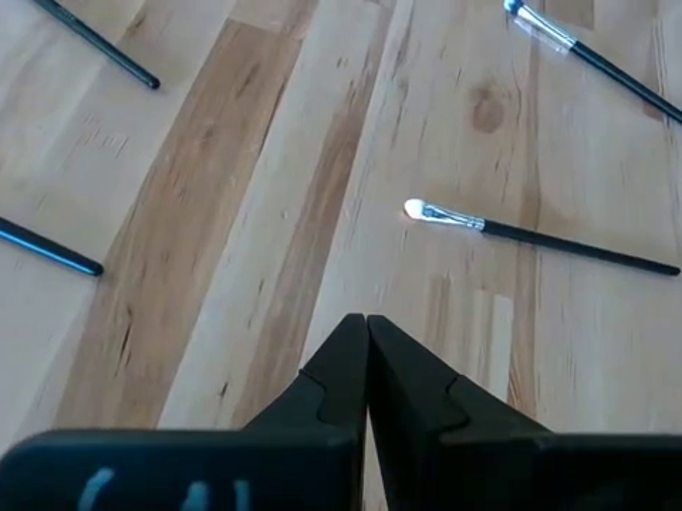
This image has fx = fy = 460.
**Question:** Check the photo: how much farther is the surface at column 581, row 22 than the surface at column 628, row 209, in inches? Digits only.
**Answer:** 2.4

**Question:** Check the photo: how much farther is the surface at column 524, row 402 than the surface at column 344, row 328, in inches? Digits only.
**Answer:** 3.7

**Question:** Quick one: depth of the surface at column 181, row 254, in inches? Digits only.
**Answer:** 7.4

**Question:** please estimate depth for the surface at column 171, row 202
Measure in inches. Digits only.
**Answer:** 7.8

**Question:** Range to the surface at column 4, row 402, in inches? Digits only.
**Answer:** 6.1

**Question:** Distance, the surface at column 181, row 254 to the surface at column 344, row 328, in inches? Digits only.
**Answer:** 4.5

